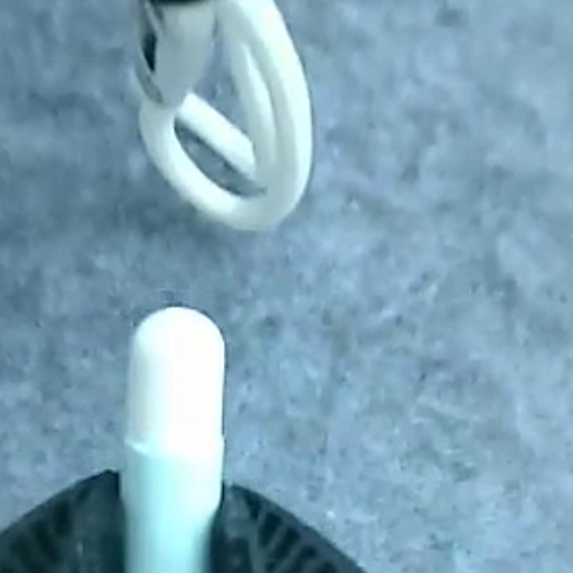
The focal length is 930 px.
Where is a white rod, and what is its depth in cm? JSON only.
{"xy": [179, 358], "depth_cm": 11.4}
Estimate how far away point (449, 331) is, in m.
0.193
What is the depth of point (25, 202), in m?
0.196
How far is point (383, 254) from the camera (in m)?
0.195
